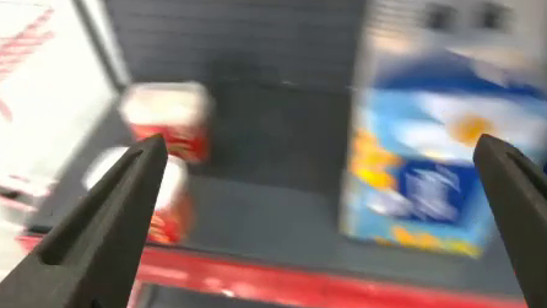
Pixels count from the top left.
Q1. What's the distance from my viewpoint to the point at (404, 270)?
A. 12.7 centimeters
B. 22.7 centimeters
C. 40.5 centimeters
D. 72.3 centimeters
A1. C. 40.5 centimeters

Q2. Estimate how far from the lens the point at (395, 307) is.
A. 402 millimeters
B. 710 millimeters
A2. A. 402 millimeters

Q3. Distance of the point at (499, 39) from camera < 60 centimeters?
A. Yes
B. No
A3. A. Yes

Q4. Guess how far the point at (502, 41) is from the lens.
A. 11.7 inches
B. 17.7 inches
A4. A. 11.7 inches

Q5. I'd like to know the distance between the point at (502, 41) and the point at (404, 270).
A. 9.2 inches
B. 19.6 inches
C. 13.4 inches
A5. A. 9.2 inches

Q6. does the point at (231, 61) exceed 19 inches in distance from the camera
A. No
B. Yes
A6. B. Yes

